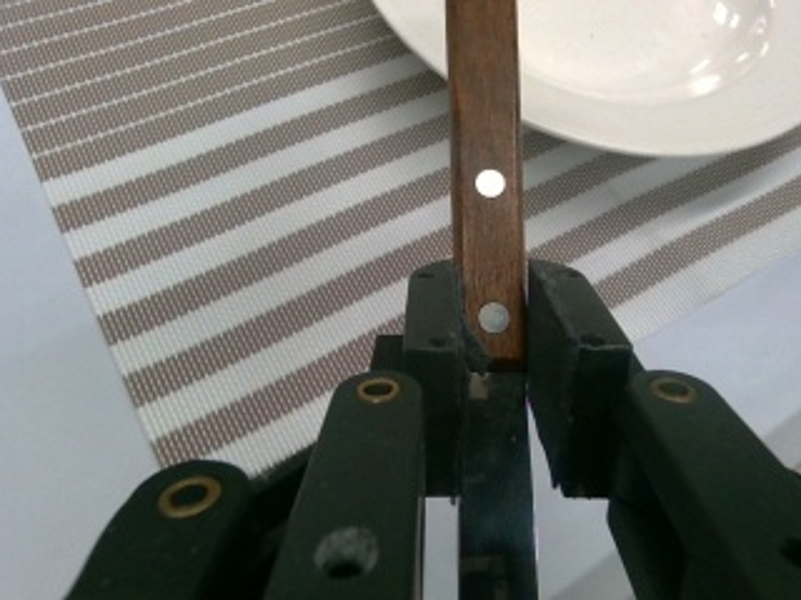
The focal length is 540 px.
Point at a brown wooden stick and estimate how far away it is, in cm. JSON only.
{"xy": [501, 276], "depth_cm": 10.0}
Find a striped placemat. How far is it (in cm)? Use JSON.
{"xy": [234, 123], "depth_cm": 20.7}
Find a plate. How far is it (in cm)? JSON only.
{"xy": [662, 78], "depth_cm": 23.0}
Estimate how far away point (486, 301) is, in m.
0.100
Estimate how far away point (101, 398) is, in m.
0.164
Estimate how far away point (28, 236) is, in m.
0.181
